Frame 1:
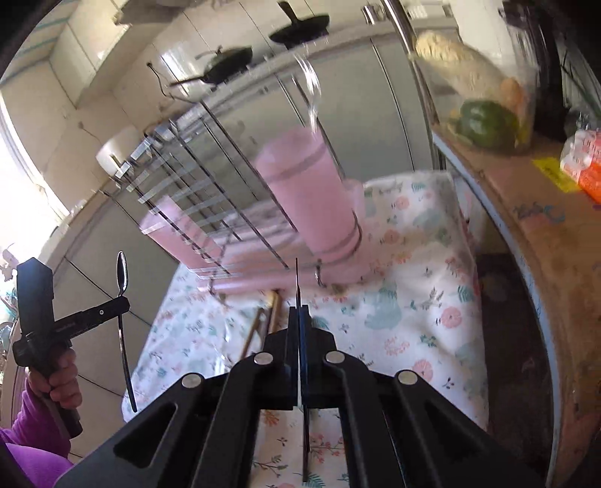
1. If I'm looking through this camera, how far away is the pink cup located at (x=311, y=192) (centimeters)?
Somewhere near 17.7 cm.
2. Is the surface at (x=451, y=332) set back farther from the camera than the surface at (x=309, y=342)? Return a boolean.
true
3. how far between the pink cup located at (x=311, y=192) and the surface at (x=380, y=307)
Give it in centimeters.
I'd say 13.7 cm.
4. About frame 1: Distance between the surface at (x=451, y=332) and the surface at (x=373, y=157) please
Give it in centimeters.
That's roughly 93.0 cm.
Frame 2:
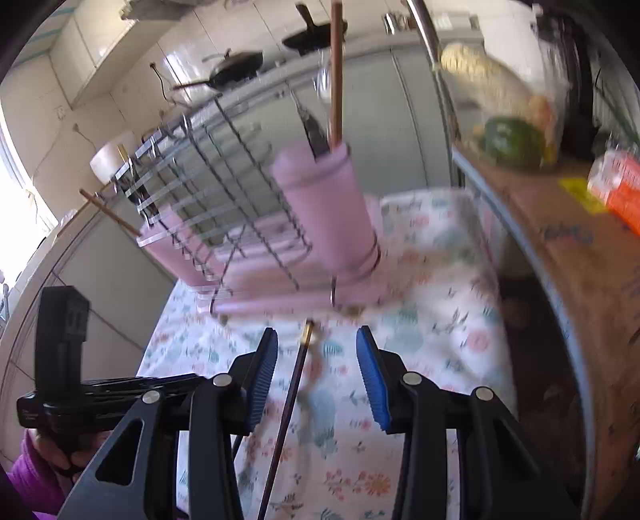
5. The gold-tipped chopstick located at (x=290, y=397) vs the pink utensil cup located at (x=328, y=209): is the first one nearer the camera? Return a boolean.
false
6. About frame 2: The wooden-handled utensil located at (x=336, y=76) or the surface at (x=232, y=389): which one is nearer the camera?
The closer one is the surface at (x=232, y=389).
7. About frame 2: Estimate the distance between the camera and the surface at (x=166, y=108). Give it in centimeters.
I'd say 116.8 cm.
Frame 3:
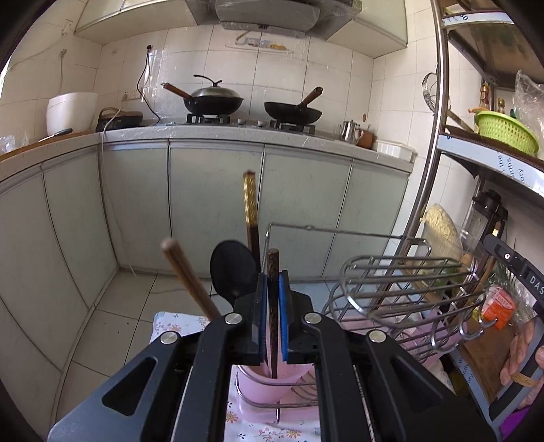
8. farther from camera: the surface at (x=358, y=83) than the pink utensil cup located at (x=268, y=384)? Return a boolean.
true
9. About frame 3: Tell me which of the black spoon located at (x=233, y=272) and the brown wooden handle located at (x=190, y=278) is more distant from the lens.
Farther: the black spoon
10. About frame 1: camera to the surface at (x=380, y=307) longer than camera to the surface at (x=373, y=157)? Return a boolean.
false
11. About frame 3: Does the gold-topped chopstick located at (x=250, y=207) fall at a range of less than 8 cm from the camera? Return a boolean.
false
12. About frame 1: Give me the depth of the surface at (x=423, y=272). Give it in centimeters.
About 21.8 cm from the camera.
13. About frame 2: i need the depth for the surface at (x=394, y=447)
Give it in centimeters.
Around 15.2 cm.
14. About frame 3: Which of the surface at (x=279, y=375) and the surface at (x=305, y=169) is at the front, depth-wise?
The surface at (x=279, y=375) is closer to the camera.
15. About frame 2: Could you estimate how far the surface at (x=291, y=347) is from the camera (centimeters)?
About 26.0 cm from the camera.
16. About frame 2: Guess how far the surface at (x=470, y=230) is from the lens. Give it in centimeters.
About 25.2 cm from the camera.
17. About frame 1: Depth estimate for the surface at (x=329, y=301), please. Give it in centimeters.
It's about 26.0 cm away.
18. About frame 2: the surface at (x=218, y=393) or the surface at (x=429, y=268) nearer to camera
The surface at (x=218, y=393), by the look of it.
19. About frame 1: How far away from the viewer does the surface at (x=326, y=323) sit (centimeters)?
Close to 24.3 cm.
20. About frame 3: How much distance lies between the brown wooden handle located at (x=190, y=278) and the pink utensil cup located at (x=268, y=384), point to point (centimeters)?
Somewhere around 10.6 cm.
